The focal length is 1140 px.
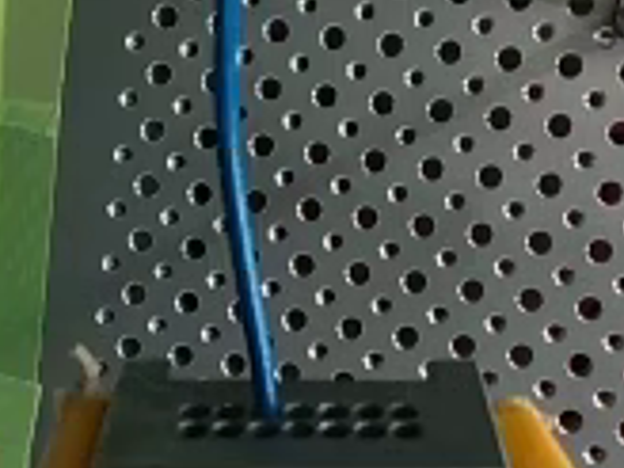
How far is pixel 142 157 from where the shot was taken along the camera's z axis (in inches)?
16.16

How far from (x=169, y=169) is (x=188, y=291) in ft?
0.15

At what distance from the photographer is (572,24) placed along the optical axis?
0.39 metres

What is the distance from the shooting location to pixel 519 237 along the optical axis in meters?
0.40

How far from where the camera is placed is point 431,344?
404 mm

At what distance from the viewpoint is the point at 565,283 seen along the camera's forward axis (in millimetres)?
396

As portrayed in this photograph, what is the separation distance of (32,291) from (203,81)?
0.10 meters

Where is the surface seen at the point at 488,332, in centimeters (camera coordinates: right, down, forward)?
(6.2, 3.5, 40.1)

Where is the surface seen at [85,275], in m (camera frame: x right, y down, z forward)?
(-0.083, 0.015, 0.418)

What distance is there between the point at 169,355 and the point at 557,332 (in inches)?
5.49

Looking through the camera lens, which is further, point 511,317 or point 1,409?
point 1,409

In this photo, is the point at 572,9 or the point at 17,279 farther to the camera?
the point at 17,279

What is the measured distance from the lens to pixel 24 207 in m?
0.42

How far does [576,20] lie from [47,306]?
21.3 cm

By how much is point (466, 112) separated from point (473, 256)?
0.05 m

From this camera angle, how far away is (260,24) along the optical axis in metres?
0.40

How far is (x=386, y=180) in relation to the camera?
1.312 ft

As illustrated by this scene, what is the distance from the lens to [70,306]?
0.42 meters

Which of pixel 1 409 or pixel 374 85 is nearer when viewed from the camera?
pixel 374 85

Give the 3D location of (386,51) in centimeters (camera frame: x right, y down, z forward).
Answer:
(2.6, -6.3, 40.0)

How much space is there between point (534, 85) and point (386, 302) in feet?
0.30
